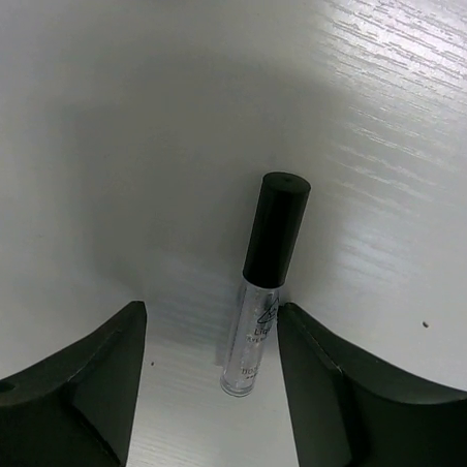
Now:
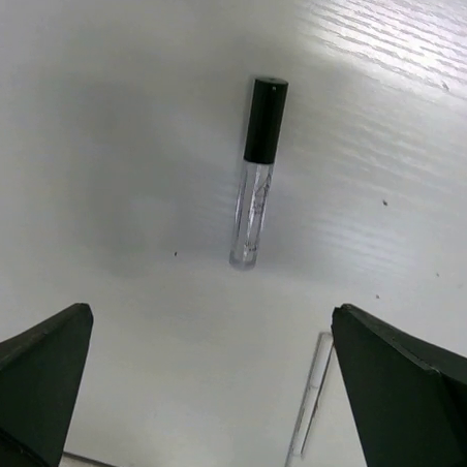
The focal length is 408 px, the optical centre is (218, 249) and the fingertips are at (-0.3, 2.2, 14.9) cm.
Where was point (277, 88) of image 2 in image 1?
[293, 197]
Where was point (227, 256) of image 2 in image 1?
[218, 377]
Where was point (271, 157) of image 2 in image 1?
[281, 280]
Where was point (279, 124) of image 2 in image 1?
[295, 238]
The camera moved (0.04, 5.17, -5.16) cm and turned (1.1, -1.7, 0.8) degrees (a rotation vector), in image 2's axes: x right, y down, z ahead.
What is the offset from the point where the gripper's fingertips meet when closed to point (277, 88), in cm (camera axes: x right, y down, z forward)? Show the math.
Same point in image 1: (293, 197)
Lens distortion: small
Corrected for the turn = (293, 197) rotated by (-1.1, 1.7, -0.8) degrees = (305, 204)
Disparity in y = 204 - 88 = 116 px
Pixels from centre = 204 - 249 = -45 px
Depth = (focal length * move down - pixels from centre * move ahead) / disparity = (408 * 5.17 - (-45) * (-5.16)) / 116 = (2109.36 - 232.2) / 116 = 1877.16 / 116 = 16.2 cm
Right of the camera = (x - centre x) * depth / focal length = (277 - 218) * 16.2 / 408 = 2.3 cm
Down from the camera = (y - centre y) * depth / focal length = (88 - 249) * 16.2 / 408 = -6.4 cm
From the fingertips = (right, down, depth) - fingertips = (2.3, -6.4, 16.2) - (-0.3, 2.2, 14.9) = (2.6, -8.6, 1.3) cm
If I closed now, would that point be between the fingertips? no
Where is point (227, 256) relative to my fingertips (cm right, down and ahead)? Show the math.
Same point in image 1: (218, 377)
Lens distortion: small
Corrected for the turn = (218, 377) rotated by (-1.1, 1.7, -0.8) degrees = (232, 386)
Disparity in y = 386 - 256 = 130 px
Pixels from centre = 386 - 249 = 137 px
Depth = (focal length * move down - pixels from centre * move ahead) / disparity = (408 * 5.17 - 137 * (-5.16)) / 130 = (2109.36 - (-706.92)) / 130 = 2816.28 / 130 = 21.7 cm
Right of the camera = (x - centre x) * depth / focal length = (227 - 218) * 21.7 / 408 = 0.5 cm
Down from the camera = (y - centre y) * depth / focal length = (256 - 249) * 21.7 / 408 = 0.4 cm
From the fingertips = (right, down, depth) - fingertips = (0.5, 0.4, 21.7) - (-0.3, 2.2, 14.9) = (0.8, -1.8, 6.8) cm
If I closed now, would that point be between the fingertips? no
